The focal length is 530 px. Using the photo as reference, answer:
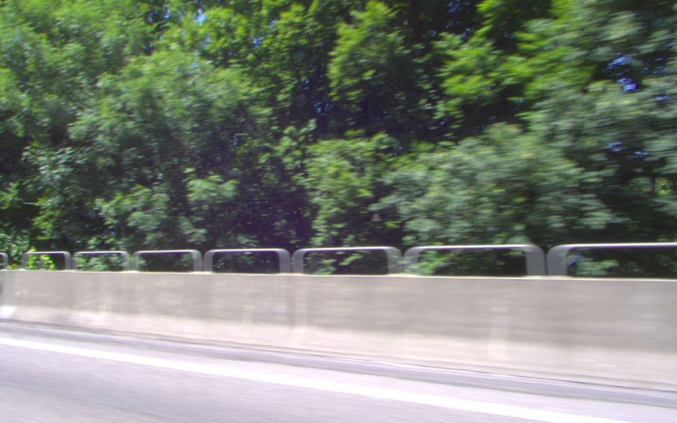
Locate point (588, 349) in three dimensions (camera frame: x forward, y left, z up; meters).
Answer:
(6.58, -2.98, -1.60)

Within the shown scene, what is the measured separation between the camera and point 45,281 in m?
11.2

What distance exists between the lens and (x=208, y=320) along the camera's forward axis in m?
9.06

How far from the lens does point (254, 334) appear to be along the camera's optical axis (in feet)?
27.9

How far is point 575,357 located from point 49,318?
1016 centimetres

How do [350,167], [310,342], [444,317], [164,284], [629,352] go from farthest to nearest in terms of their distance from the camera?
[350,167] → [164,284] → [310,342] → [444,317] → [629,352]

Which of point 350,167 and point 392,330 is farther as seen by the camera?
point 350,167

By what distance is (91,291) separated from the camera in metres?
10.5

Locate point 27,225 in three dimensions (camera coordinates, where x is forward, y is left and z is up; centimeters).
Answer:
(2115, 1314, -53)

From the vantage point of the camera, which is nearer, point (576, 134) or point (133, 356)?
point (133, 356)

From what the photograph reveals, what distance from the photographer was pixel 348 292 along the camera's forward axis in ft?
26.2

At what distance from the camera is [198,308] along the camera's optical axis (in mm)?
9193

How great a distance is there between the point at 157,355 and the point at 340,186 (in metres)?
10.9

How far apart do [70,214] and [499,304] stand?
69.6 feet

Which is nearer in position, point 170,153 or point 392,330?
point 392,330

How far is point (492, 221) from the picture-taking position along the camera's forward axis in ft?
38.2

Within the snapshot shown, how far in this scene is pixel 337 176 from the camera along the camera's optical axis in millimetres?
17472

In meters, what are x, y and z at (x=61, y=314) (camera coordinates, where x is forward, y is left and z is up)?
(10.83, 6.04, -2.14)

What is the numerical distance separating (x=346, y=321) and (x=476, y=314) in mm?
1904

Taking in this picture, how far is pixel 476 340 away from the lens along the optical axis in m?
7.13

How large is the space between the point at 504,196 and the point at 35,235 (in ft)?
62.1

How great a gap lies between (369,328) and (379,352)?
393 mm

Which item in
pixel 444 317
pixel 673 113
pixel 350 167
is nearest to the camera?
pixel 444 317
